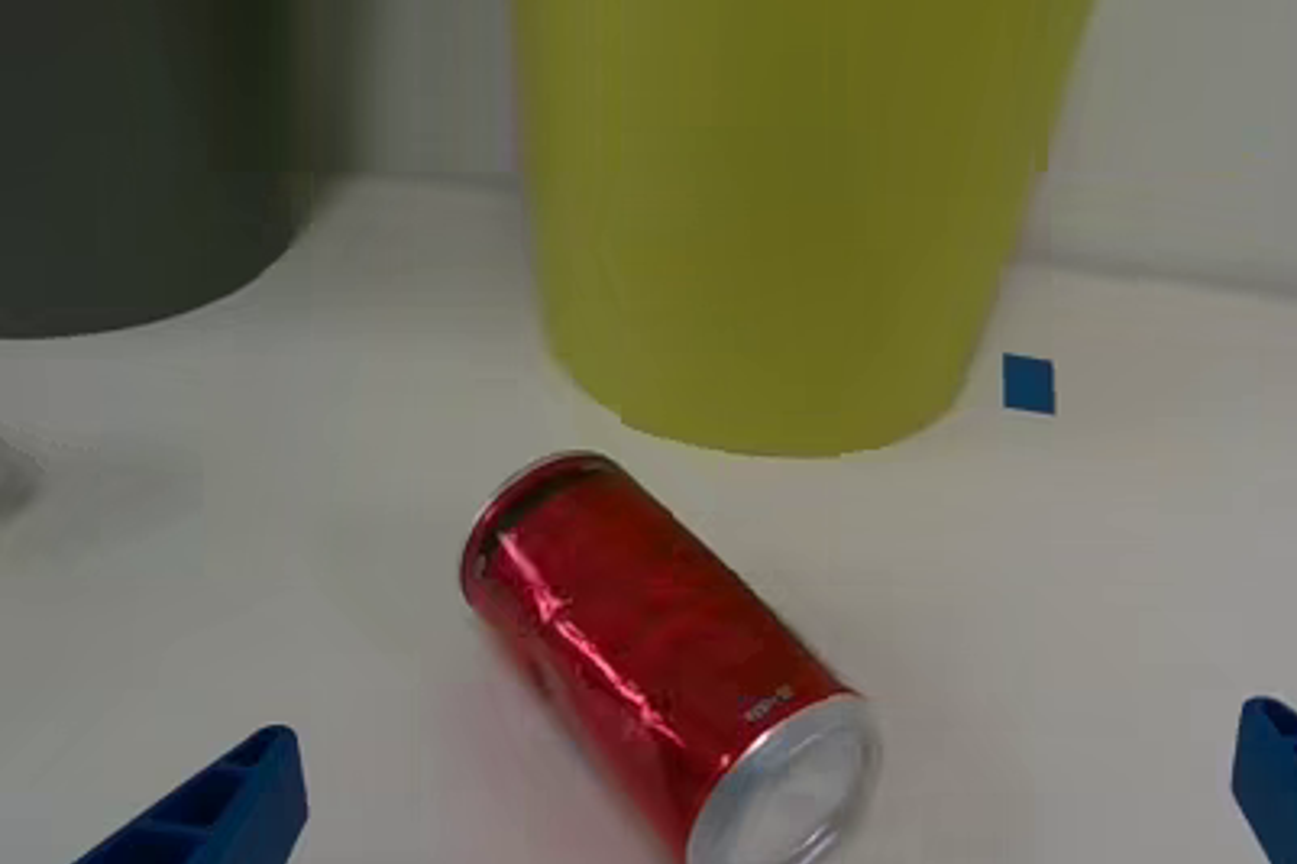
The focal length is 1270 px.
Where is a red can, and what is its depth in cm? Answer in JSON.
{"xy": [671, 671], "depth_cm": 26.4}
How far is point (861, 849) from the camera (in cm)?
28.9
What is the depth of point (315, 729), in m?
0.30
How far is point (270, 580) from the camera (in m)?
0.34
